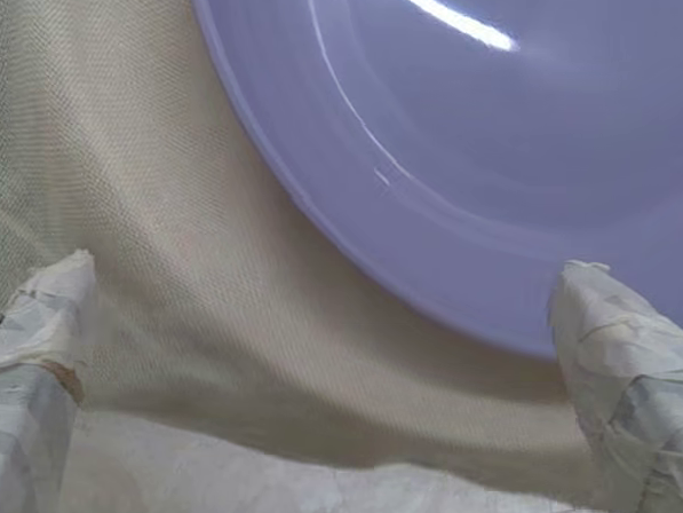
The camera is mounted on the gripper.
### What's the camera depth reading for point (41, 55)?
0.144 metres

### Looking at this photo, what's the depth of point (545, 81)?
0.182 metres

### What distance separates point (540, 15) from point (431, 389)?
0.089 metres

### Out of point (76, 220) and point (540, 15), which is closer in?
point (76, 220)

